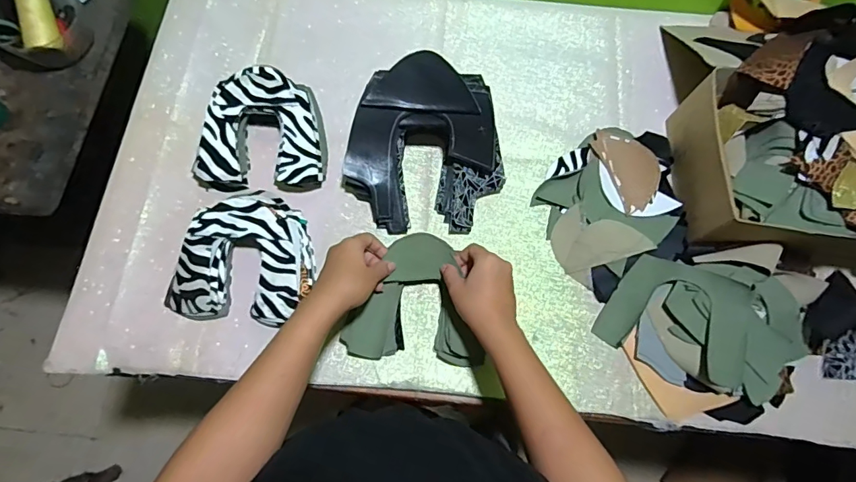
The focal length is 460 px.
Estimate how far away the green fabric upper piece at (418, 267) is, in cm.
55.5
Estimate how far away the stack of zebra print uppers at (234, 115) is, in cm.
60.9
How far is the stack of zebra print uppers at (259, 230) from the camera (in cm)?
56.9
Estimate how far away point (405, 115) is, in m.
0.52
